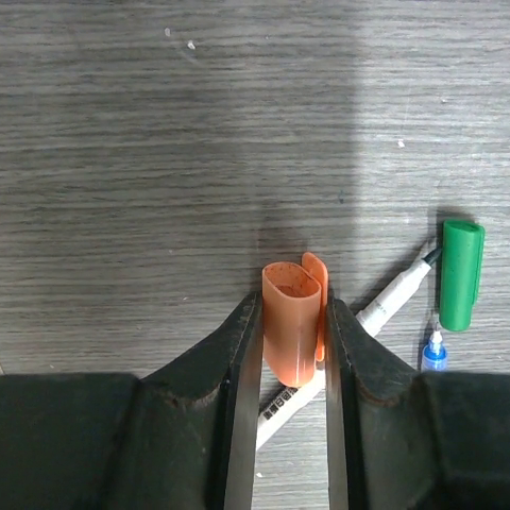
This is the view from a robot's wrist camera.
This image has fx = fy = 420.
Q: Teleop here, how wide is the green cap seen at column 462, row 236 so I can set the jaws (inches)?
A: 0.5 in wide.
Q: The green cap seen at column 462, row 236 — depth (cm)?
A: I'd say 13.0 cm.
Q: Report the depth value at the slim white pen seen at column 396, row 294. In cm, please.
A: The camera is 14.2 cm from the slim white pen seen at column 396, row 294.
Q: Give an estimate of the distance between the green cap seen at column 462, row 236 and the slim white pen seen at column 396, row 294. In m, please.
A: Roughly 0.029 m in a straight line.
